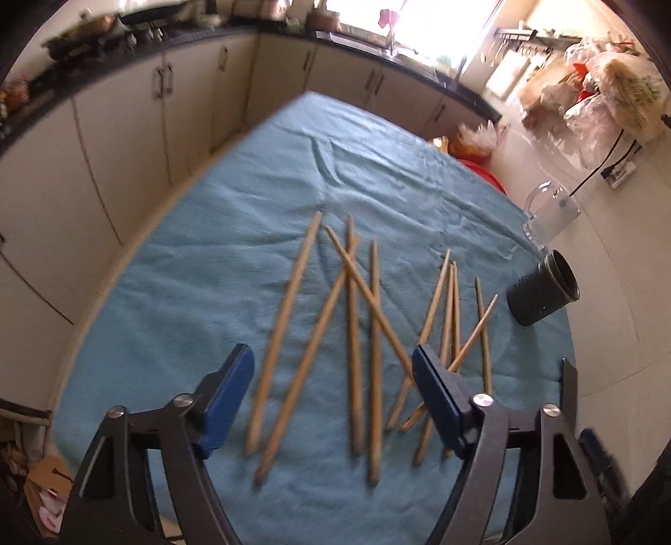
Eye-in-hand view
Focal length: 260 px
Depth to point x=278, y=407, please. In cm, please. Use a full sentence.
The distance between the lens and point x=278, y=407 is 16.6 cm.
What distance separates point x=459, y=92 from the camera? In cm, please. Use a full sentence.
The camera is separated from point x=459, y=92 by 111.3 cm.
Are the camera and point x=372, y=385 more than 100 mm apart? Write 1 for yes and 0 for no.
1
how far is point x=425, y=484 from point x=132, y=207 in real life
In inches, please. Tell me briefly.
Straight-line distance, point x=132, y=207 to point x=425, y=484: 47.0 in.
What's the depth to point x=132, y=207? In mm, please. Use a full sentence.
The distance from the camera to point x=132, y=207 is 787 mm.
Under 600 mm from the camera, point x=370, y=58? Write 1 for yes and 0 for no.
0
